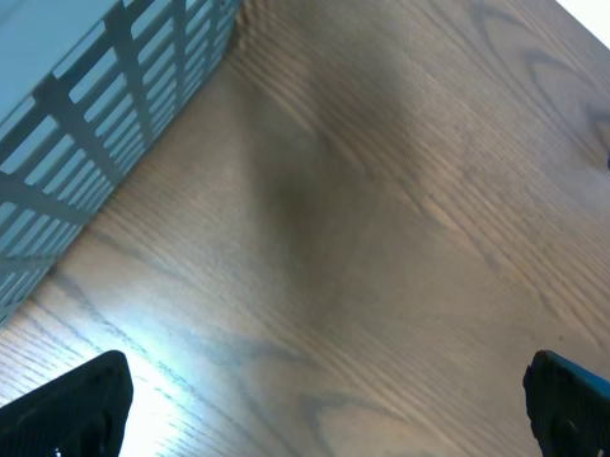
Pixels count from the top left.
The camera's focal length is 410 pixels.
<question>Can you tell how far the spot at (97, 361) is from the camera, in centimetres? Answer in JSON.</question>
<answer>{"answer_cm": 8.7}</answer>
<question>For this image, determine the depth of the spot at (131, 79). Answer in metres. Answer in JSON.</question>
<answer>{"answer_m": 0.215}</answer>
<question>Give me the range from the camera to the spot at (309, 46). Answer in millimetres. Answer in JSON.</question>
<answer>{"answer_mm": 418}</answer>
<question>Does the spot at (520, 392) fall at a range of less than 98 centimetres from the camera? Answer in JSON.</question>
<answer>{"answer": true}</answer>
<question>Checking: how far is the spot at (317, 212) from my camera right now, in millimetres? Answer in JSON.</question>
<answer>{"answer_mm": 399}</answer>
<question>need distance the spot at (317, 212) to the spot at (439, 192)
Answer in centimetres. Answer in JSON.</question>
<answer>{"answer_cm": 13.6}</answer>
